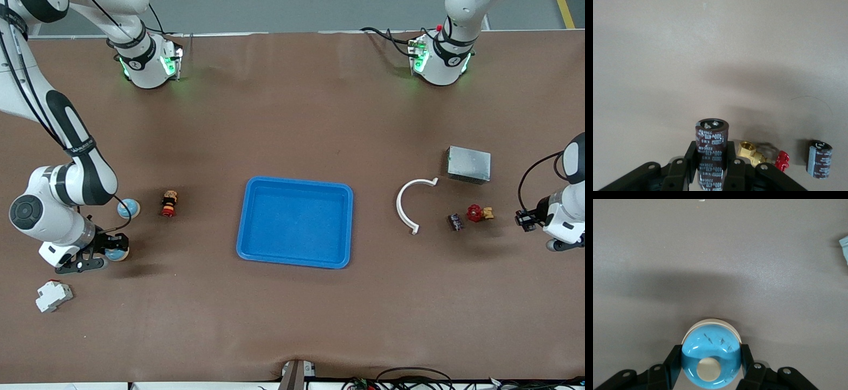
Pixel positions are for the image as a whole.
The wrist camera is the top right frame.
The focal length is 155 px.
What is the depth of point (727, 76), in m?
0.231
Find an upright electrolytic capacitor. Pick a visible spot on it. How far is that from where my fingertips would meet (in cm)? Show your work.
Where the fingertips would meet: pixel (712, 155), depth: about 16.4 cm
Upright electrolytic capacitor: pixel (711, 152), depth: about 12.8 cm
Ahead = object depth - fingertip depth = 12.8 - 16.4 = -3.6 cm
Right of the fingertips: about 0.2 cm
Down from the fingertips: about -1.6 cm
Distance = sqrt(ahead^2 + right^2 + down^2) = sqrt((-3.6)^2 + 0.2^2 + (-1.6)^2) = 3.9 cm
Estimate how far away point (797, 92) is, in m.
0.226
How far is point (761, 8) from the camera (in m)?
0.207
